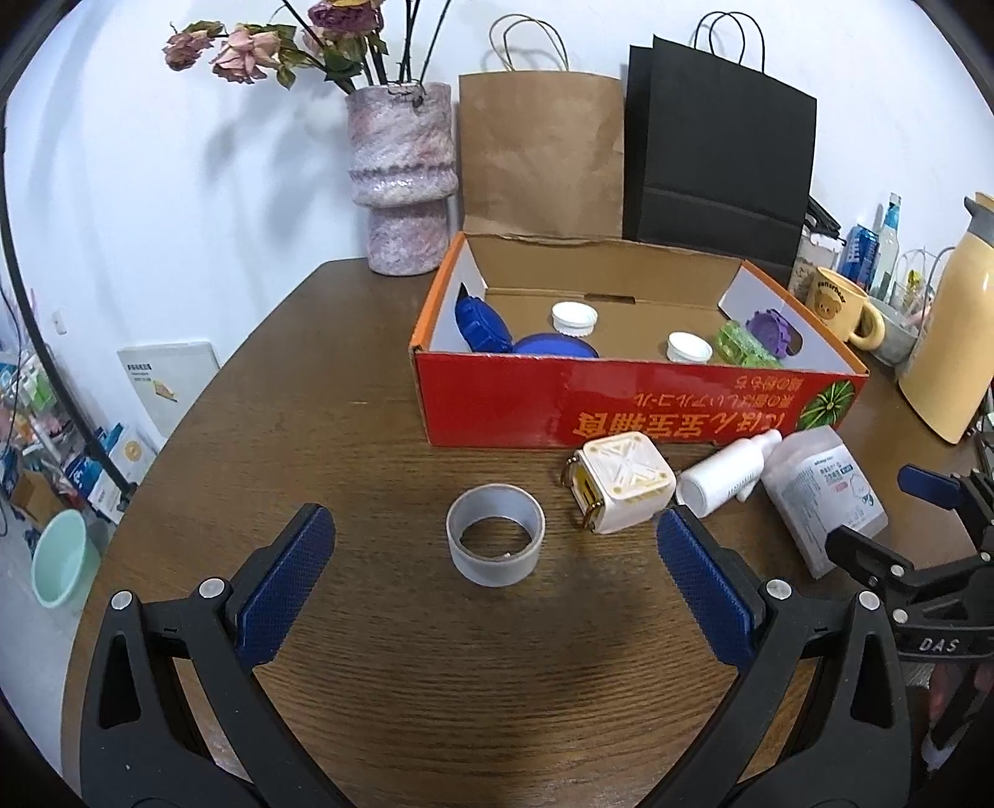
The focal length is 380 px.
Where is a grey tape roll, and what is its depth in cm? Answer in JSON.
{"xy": [502, 500], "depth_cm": 18.2}
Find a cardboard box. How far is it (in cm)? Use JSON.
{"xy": [647, 293], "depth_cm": 38.8}
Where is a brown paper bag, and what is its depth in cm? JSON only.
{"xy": [540, 135], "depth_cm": 37.5}
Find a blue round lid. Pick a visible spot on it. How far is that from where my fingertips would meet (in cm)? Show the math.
Where the fingertips would meet: at (493, 494), depth ≈ 13.1 cm
Blue round lid: at (540, 343), depth ≈ 29.0 cm
Forward = object depth - fingertip depth = 29.0 - 13.1 = 15.9 cm
Right of the fingertips ≈ 3.6 cm
Down from the fingertips ≈ -7.4 cm
Total distance = sqrt(forward^2 + right^2 + down^2) = sqrt(15.9^2 + 3.6^2 + (-7.4)^2) = 17.9 cm
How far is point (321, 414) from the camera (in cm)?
25.3
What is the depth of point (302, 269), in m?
0.547
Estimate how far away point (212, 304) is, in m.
0.582
